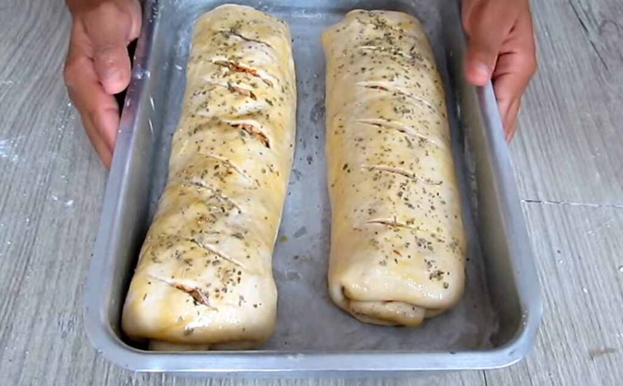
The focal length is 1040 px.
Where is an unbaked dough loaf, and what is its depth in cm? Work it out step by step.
Location: (222, 191)
Edge pixels: (191, 348), (254, 9)
Apparent span = √((254 − 191)² + (348 − 9)²) = 345 px
True span ≈ 26.0 cm
Distance = focal length × true span / apparent span = 1040 × 26.0 / 345 = 78.4 cm
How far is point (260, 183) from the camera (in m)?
0.80
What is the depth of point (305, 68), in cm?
93.4
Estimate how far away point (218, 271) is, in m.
0.73
